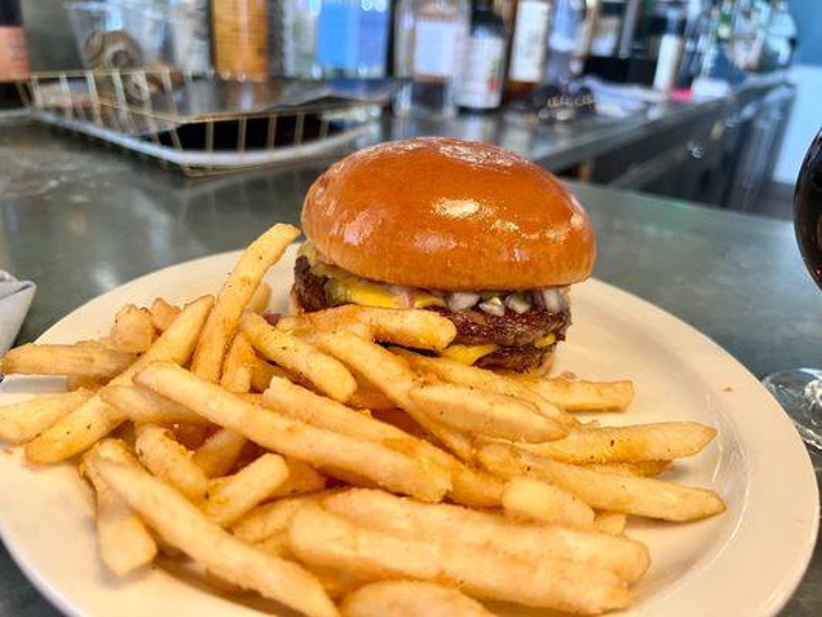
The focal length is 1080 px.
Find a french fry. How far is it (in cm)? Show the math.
Position in the image: (489, 532)
Opposite edges: (323, 502), (650, 560)
Size in pixels = √((650 − 323)² + (560 − 502)²) = 332 px
Physical size ≈ 9.0 cm
Distance from the camera = focal length × physical size ÷ size in pixels = 1080 × 9.0 ÷ 332 = 29.3 cm
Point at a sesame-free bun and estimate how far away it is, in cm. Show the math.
Position in the image: (448, 218)
Opposite edges: (306, 202), (592, 236)
Size in pixels = √((592 − 306)² + (236 − 202)²) = 288 px
Physical size ≈ 10.5 cm
Distance from the camera = focal length × physical size ÷ size in pixels = 1080 × 10.5 ÷ 288 = 39.4 cm
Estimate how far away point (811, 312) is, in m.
0.51
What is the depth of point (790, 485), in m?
0.33
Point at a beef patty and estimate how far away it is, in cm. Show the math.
Position in the image: (468, 324)
Opposite edges: (295, 284), (560, 340)
Size in pixels = √((560 − 295)² + (340 − 284)²) = 271 px
Physical size ≈ 10.0 cm
Distance from the camera = focal length × physical size ÷ size in pixels = 1080 × 10.0 ÷ 271 = 39.9 cm
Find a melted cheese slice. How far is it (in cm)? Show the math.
Position in the image: (370, 290)
Opposite edges: (309, 261), (443, 306)
Size in pixels = √((443 − 309)² + (306 − 261)²) = 141 px
Physical size ≈ 5.2 cm
Distance from the camera = focal length × physical size ÷ size in pixels = 1080 × 5.2 ÷ 141 = 39.8 cm
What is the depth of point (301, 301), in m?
0.42
